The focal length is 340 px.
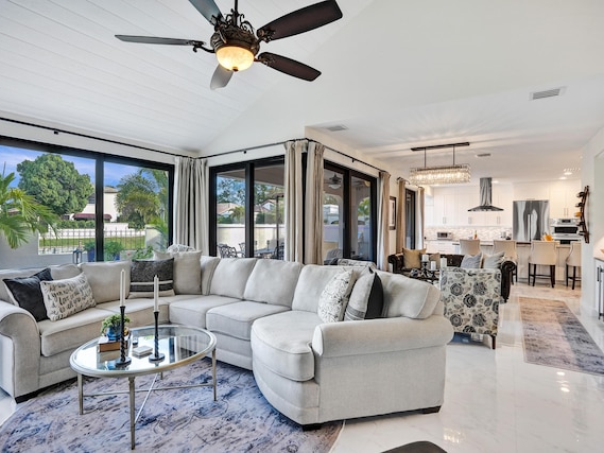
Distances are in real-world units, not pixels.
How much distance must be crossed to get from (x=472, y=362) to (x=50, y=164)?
5.28 meters

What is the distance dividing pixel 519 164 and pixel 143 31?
6.89m

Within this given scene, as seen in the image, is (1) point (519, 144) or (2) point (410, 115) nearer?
(2) point (410, 115)

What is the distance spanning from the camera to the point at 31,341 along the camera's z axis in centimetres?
256

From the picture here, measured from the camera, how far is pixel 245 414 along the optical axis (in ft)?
7.61

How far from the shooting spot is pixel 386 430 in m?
2.12

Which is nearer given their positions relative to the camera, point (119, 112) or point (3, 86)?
point (3, 86)

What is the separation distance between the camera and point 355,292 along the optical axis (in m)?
2.51

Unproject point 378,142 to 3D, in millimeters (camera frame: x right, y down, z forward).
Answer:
(1207, -1322, 5283)

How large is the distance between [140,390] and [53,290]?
1.19 meters

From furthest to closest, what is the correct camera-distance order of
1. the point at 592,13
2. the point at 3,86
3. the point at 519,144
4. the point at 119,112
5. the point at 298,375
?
the point at 519,144
the point at 119,112
the point at 3,86
the point at 592,13
the point at 298,375

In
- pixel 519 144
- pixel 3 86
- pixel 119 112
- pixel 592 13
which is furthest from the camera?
pixel 519 144

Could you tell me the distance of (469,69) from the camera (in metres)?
3.37

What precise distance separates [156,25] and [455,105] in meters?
3.19

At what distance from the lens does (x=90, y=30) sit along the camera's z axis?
10.3 feet

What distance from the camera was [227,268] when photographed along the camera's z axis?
3.99 meters

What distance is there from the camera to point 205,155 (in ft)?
19.0

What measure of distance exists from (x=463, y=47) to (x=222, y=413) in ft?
13.0

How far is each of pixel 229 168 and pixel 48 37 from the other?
9.20 feet

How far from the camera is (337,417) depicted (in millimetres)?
2142

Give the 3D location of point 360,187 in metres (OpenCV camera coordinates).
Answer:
(1.09, -0.73, 6.22)

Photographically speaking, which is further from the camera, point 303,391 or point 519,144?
point 519,144

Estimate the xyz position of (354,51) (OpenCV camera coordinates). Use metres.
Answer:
(0.63, -2.11, 4.05)
